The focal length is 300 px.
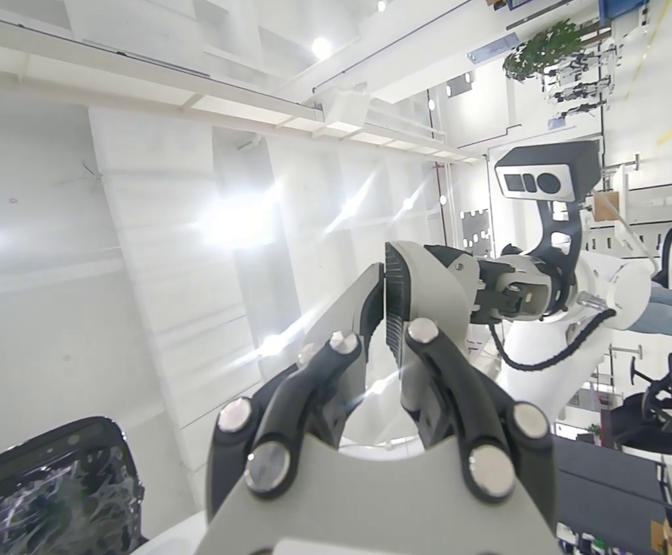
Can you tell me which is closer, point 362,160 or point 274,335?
point 274,335

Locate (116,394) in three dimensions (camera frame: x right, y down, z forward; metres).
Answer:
(-2.766, 1.489, 4.446)

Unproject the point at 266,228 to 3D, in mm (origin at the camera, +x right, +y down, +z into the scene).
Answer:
(-1147, -880, 5364)

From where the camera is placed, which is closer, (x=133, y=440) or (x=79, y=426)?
(x=79, y=426)

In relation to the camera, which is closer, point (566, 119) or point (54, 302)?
point (54, 302)

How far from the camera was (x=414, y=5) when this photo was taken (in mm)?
4373

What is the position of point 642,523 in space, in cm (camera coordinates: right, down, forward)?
(407.9, 328.2, 347.3)

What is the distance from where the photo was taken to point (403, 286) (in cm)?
9.9

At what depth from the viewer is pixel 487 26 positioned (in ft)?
12.60

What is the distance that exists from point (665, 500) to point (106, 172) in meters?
8.33

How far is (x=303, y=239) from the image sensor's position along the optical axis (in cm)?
555.2

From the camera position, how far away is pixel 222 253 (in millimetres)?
4921

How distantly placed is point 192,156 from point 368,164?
11.108ft

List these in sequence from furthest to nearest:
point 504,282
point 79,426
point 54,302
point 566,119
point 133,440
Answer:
point 566,119
point 133,440
point 54,302
point 79,426
point 504,282

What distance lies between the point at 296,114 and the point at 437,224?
4.29 metres

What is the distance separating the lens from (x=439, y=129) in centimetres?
688.9

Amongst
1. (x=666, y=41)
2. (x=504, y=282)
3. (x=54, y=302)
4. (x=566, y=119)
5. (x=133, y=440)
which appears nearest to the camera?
(x=504, y=282)

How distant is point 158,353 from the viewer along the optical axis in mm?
4605

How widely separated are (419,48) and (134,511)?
239.22 inches

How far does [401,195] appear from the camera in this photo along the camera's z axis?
6.81 m

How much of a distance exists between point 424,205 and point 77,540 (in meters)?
7.58

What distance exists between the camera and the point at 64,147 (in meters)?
4.03

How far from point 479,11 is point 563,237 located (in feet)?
18.73
